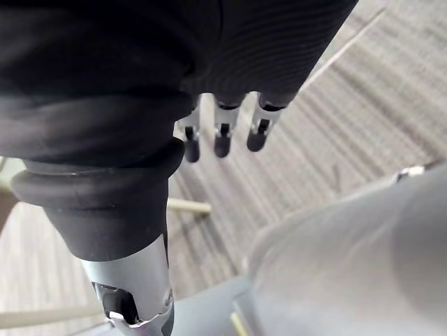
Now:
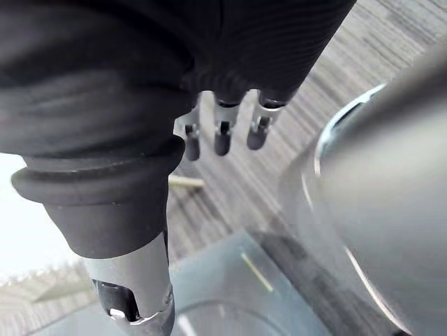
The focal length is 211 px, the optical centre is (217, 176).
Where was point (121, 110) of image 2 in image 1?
on the gripper
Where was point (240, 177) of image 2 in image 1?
[250, 205]
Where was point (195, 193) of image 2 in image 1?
[201, 219]
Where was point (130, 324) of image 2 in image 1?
on the gripper
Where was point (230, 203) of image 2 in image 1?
[237, 236]
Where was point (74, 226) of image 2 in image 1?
on the gripper
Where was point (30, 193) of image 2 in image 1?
on the gripper
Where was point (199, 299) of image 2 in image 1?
out of view
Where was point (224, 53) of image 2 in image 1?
on the gripper
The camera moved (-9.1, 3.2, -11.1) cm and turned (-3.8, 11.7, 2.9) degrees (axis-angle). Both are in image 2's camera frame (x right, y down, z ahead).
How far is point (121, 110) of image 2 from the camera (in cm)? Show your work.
Match in image 1: it moves with the camera, so can't triangulate
Depth ≈ 4.5 cm
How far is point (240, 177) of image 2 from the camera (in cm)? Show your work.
Match in image 1: (250, 205)
Lens distortion: small
With the camera's turn undone = (250, 205) rotated by (3.8, -11.7, -2.9) degrees = (208, 190)
Disparity in x = 208 - 240 = -32 px
Pixels from centre = 208 - 217 = -9 px
Depth = (focal length * move right - pixels from centre * move ahead) / disparity = (211 * (-9.1) - (-9) * (-11.1)) / (-32) = (-1920.1 - 99.9) / (-32) = -2020 / (-32) = 63.1 cm
